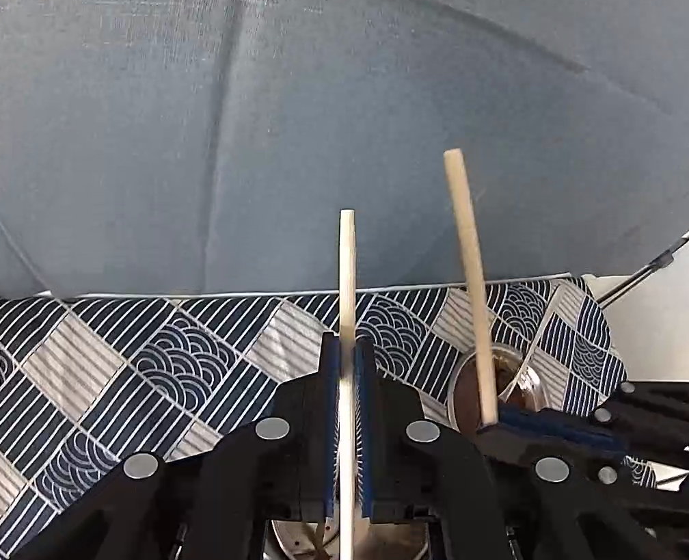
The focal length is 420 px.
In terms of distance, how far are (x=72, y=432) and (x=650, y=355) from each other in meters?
0.964

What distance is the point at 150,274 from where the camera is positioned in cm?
32.2

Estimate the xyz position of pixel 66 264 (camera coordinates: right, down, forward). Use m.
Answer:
(-0.218, -0.007, 0.279)

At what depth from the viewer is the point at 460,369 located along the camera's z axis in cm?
40.4

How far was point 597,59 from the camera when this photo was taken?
19.8cm

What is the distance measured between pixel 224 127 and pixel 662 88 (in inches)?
12.38

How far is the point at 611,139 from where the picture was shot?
279 millimetres

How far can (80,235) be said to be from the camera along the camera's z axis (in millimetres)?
250

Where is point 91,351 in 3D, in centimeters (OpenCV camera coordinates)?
(-21.9, 6.7, 31.6)

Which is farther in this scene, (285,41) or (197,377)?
(197,377)

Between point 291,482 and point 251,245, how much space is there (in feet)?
0.847

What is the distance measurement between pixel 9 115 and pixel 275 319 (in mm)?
295

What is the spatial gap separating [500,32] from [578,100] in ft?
0.313

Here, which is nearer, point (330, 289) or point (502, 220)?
point (502, 220)

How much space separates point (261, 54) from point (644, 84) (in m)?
0.265

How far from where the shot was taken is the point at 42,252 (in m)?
0.256

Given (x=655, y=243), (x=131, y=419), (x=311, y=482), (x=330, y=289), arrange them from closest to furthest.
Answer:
(x=311, y=482) < (x=131, y=419) < (x=330, y=289) < (x=655, y=243)

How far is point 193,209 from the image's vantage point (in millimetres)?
257

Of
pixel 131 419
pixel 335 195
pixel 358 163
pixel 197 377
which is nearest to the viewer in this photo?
pixel 358 163

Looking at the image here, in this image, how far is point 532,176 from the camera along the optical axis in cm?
30.5

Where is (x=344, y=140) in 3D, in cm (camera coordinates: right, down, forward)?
(0.0, -7.8, 22.8)

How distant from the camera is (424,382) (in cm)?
42.8

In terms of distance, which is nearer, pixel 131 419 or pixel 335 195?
pixel 335 195
